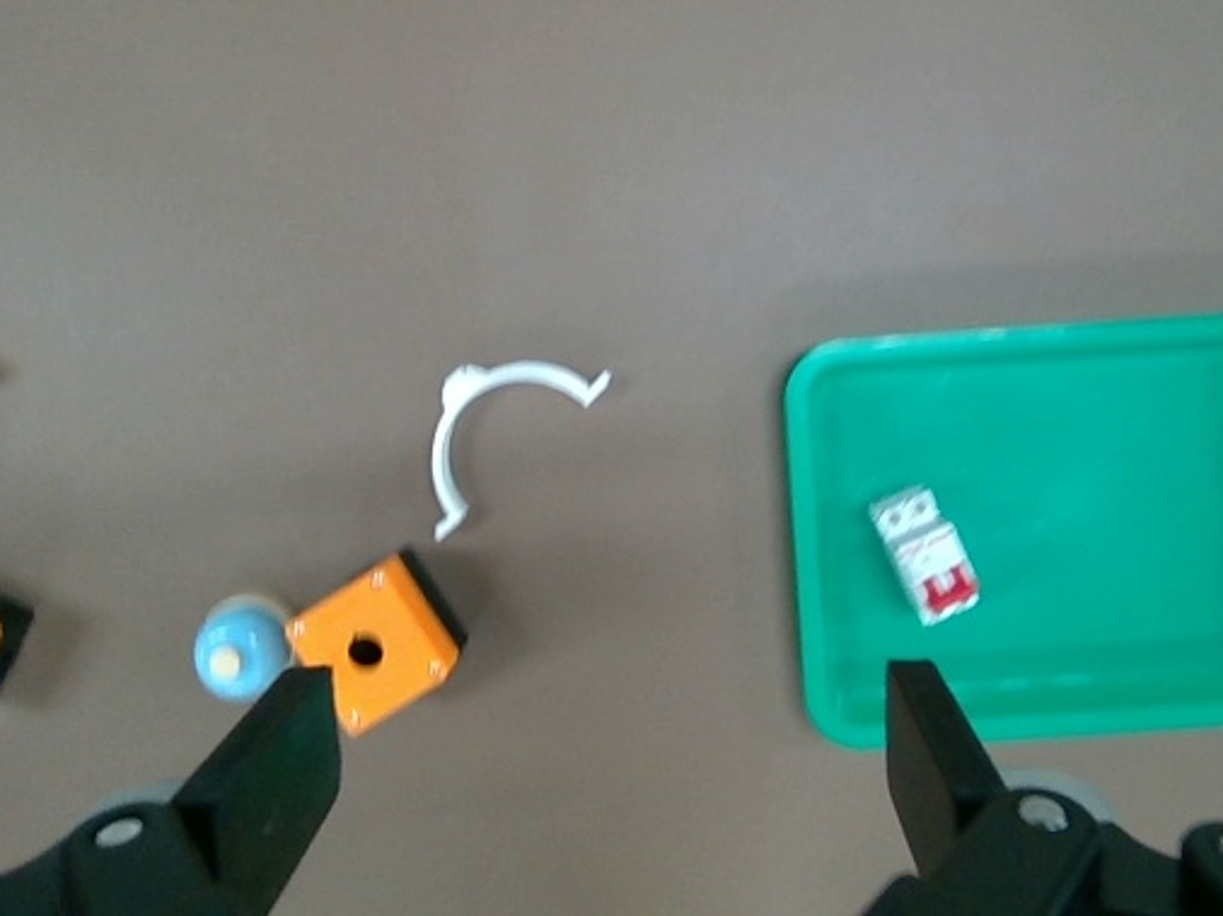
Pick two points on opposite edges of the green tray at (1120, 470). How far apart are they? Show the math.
Actual span ≈ 26.5 cm
Edge pixels: (1043, 328), (1068, 736)
Apparent span = √((1068 − 1043)² + (736 − 328)²) = 409 px
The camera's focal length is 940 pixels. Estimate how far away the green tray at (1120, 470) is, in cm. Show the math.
Depth = focal length × actual span ÷ apparent span = 940 × 26.5 ÷ 409 = 60.9 cm
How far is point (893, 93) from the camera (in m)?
0.61
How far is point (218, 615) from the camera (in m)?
0.60
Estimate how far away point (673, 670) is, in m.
0.63
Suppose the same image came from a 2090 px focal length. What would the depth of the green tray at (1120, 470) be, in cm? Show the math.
Depth = focal length × actual span ÷ apparent span = 2090 × 26.5 ÷ 409 = 135.4 cm
